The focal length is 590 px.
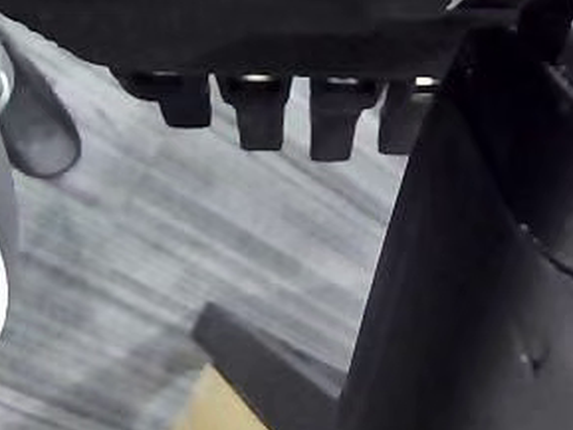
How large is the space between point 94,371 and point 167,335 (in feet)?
0.27

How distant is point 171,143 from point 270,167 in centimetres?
11.2

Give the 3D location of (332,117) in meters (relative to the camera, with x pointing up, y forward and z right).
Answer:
(0.021, 0.128, 0.010)

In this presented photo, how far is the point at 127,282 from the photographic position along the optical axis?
65.4cm

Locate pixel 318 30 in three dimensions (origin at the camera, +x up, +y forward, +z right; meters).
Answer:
(0.020, 0.066, 0.004)

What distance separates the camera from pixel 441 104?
0.06 metres

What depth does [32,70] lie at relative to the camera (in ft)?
1.97

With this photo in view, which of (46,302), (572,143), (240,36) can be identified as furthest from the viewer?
(46,302)

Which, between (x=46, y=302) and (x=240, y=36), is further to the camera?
(x=46, y=302)

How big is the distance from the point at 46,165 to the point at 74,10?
1.923 ft

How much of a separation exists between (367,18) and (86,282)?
0.63 metres

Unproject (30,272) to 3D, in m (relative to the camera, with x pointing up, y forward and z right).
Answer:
(-0.059, 0.628, -0.259)

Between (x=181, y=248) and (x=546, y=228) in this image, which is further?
(x=181, y=248)

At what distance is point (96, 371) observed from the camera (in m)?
0.66

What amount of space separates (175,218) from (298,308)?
180 mm

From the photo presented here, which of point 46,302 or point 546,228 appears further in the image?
point 46,302

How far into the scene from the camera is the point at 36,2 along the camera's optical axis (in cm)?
6.2

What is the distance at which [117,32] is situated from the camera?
0.07 metres

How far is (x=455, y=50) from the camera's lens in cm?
6.9

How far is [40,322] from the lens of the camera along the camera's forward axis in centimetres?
63.9

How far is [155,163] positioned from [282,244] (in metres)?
0.17

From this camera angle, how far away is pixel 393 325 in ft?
0.21

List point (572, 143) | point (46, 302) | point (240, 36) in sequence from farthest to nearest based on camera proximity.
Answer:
point (46, 302)
point (240, 36)
point (572, 143)
